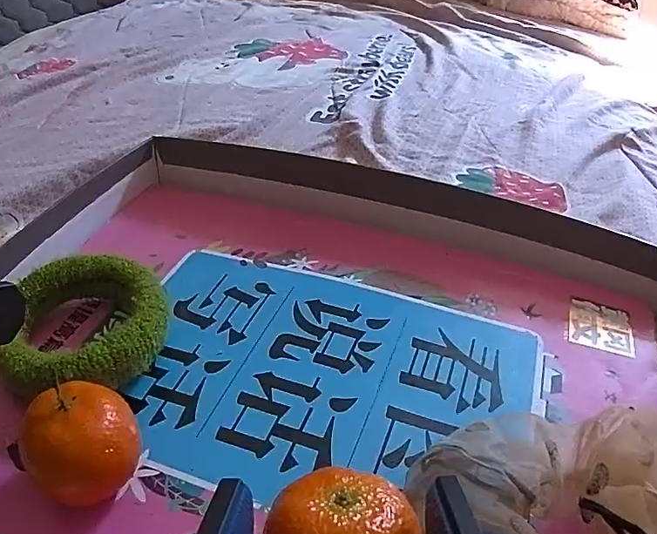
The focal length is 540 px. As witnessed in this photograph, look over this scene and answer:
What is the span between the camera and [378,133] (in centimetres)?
36.6

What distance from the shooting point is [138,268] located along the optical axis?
0.21 meters

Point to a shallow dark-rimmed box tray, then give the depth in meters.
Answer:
[413,199], 0.267 meters

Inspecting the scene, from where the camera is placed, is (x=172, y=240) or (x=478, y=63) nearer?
(x=172, y=240)

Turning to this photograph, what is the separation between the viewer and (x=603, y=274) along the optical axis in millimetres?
242

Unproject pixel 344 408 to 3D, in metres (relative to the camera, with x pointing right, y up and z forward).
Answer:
(0.006, -0.049, 0.181)

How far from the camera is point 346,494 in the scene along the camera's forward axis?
0.12 metres

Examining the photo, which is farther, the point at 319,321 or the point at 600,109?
the point at 600,109

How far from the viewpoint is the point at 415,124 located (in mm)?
389

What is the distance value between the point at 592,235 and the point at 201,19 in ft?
1.86

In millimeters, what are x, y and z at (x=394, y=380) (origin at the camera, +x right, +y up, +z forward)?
(24, -41, 193)

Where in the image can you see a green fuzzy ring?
(82,335)

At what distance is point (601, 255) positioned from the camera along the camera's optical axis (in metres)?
0.24

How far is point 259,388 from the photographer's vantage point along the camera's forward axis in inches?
7.33

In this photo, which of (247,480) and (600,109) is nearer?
(247,480)

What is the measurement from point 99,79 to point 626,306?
18.41 inches

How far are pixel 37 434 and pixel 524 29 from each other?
0.74 m

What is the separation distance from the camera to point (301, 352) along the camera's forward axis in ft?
0.66

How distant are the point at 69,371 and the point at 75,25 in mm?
662
